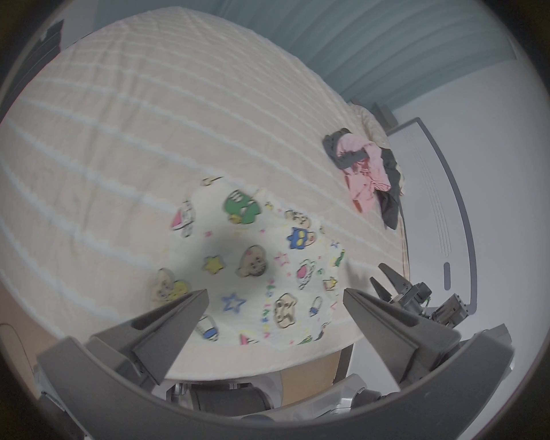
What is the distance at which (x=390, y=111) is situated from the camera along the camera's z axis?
1015mm

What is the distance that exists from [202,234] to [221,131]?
0.651 feet

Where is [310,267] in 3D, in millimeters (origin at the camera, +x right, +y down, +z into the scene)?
(67, 88, 261)

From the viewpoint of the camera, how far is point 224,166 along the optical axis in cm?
23.1

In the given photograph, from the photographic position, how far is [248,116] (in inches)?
11.36

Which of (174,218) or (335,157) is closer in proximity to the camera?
(174,218)

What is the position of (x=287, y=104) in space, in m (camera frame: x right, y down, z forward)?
(0.041, -0.358, 0.390)

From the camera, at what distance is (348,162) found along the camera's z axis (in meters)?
0.442

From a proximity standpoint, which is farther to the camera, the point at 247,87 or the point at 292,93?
the point at 292,93

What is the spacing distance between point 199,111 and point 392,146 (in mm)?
1431

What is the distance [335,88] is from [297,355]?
176.6 cm

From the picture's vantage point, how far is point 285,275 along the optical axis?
216 mm

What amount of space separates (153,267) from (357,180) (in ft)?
1.804

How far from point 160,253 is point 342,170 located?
1.747 feet

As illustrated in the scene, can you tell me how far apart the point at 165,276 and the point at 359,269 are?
1.512 ft

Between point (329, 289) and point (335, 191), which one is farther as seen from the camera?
point (335, 191)

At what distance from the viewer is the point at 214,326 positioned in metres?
0.158

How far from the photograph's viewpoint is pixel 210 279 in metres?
0.155

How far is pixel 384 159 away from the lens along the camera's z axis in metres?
0.582

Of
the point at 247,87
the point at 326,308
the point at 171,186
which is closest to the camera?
the point at 171,186

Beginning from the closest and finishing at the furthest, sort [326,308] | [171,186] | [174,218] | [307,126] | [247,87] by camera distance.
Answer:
[174,218] < [171,186] < [326,308] < [247,87] < [307,126]

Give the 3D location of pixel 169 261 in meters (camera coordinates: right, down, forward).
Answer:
(-0.113, 0.044, 0.136)

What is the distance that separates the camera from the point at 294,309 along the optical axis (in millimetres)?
201
